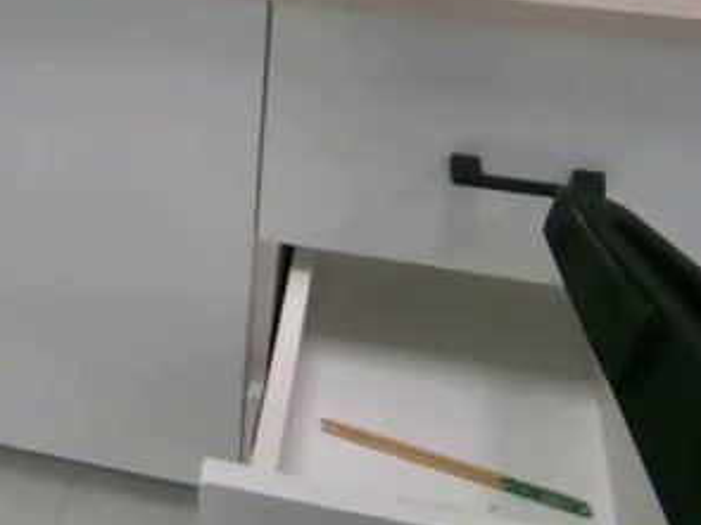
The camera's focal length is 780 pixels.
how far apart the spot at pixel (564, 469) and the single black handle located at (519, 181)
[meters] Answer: About 0.313m
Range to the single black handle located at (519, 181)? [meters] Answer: About 0.569m
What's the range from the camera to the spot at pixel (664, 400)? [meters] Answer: About 0.109m
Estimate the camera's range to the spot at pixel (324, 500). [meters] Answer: About 0.499m
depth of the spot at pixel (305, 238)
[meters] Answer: About 0.644m
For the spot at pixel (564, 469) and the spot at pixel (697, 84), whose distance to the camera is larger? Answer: The spot at pixel (564, 469)
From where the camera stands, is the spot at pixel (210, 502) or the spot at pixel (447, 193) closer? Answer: The spot at pixel (210, 502)
